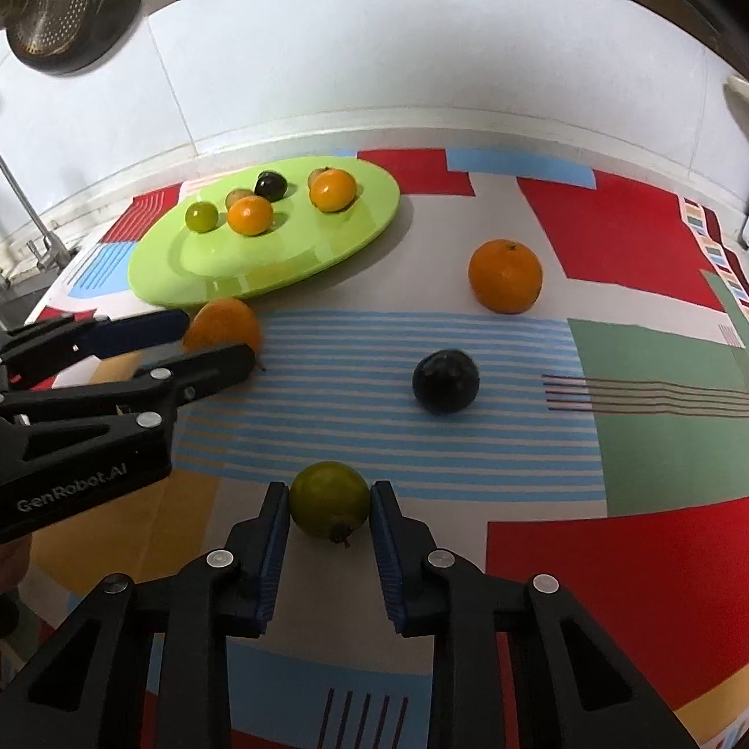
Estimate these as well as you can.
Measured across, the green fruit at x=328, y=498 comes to 27 millimetres.
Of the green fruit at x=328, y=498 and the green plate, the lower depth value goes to the green fruit.
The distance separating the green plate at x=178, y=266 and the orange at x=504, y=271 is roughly 223 millimetres.
